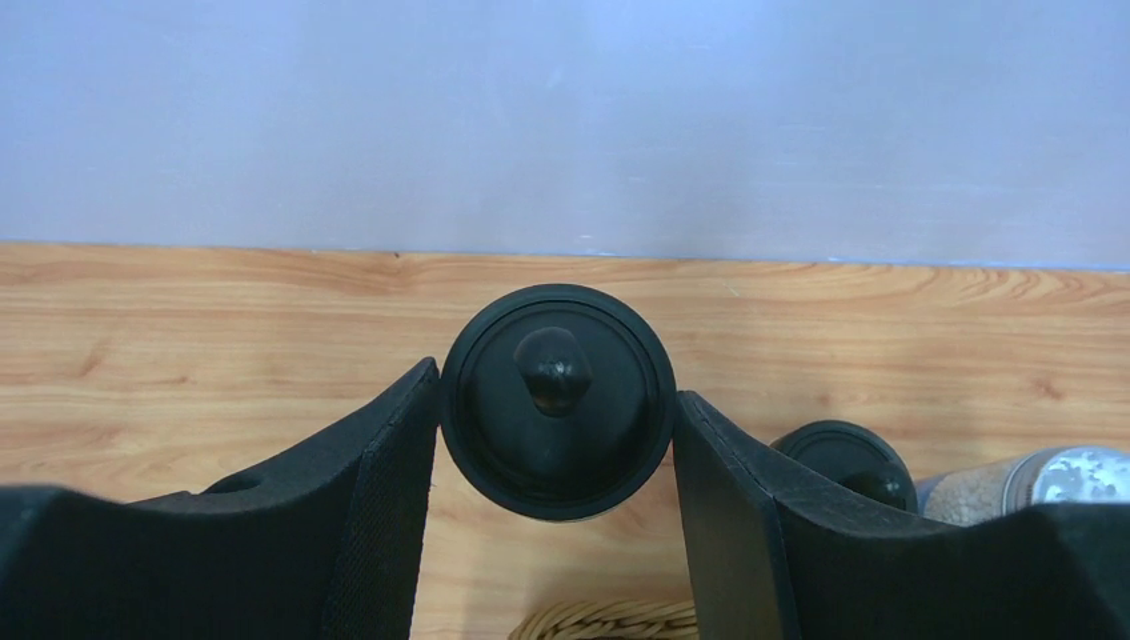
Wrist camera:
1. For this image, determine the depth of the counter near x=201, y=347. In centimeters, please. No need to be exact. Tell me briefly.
Looks like 36 centimeters.
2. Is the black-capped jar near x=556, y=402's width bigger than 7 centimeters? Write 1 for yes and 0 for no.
0
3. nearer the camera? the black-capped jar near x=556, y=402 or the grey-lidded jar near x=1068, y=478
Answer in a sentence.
The black-capped jar is closer.
